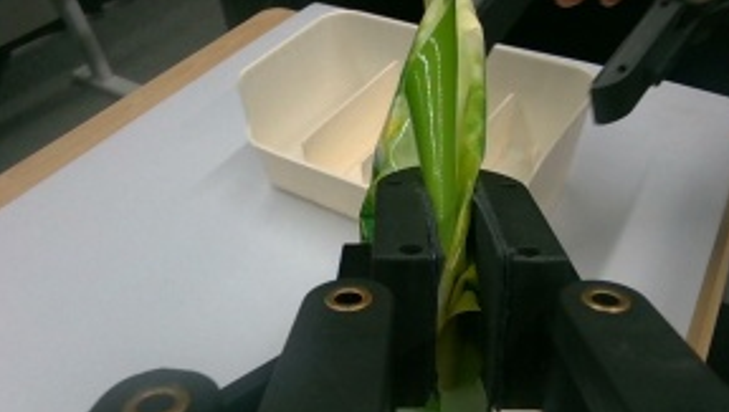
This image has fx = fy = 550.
Q1. Is the separation between the spot at [608, 276] and the camera under 19 centimetres?
A1. no

Q2. Point to a cream container.
A2. [294, 77]

